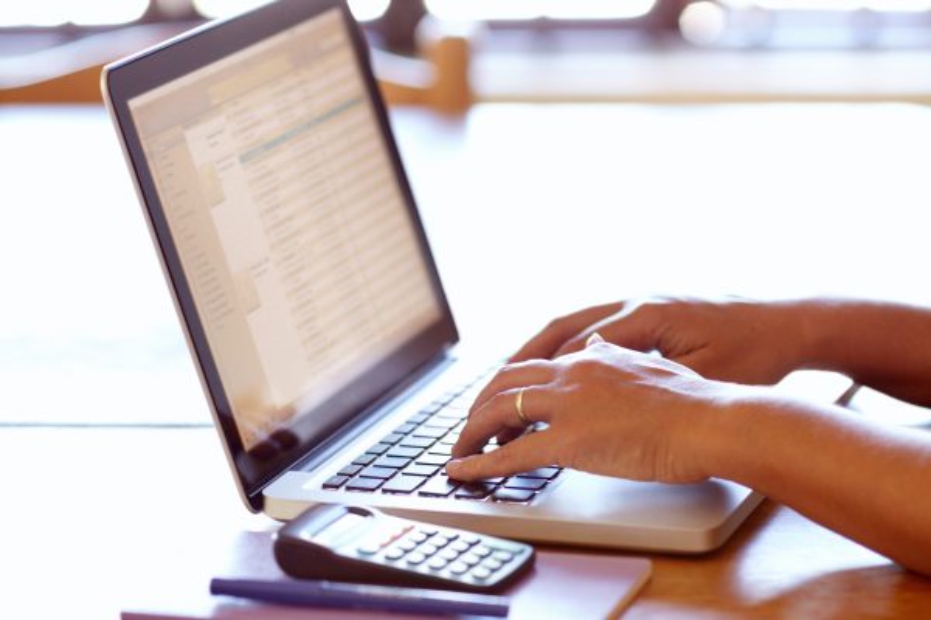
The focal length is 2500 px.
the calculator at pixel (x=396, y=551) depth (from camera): 1.12 metres
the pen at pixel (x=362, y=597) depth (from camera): 1.09 metres
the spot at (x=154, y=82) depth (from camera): 1.25 metres
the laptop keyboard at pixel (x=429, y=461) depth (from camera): 1.25 metres
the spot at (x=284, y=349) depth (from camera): 1.30 metres
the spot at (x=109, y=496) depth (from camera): 1.29 metres
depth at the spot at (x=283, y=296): 1.31 metres
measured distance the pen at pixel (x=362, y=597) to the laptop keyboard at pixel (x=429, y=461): 0.17 metres
